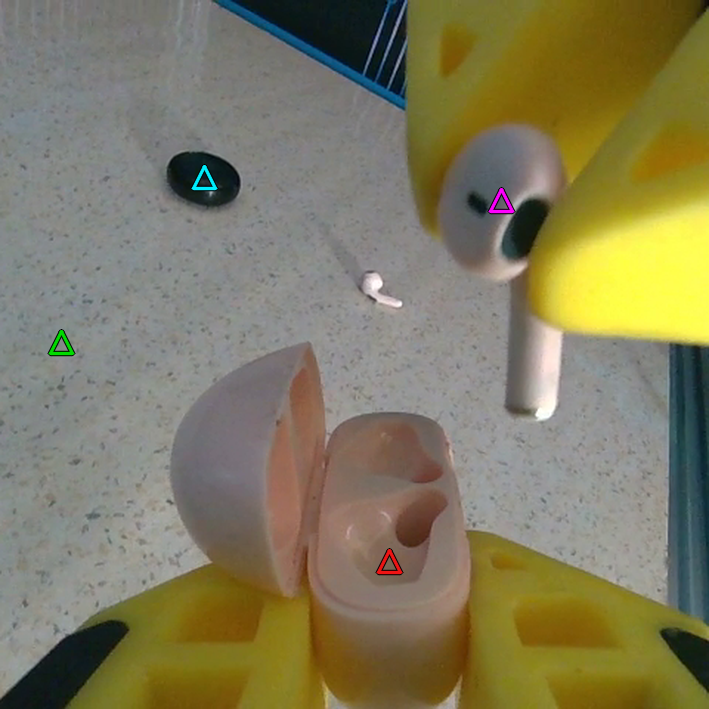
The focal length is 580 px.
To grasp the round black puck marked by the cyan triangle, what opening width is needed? Roughly 48 mm
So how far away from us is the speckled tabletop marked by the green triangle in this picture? Roughly 275 mm
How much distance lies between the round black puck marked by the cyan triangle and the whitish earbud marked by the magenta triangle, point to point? Roughly 372 mm
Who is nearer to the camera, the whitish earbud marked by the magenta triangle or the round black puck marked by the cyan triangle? The whitish earbud
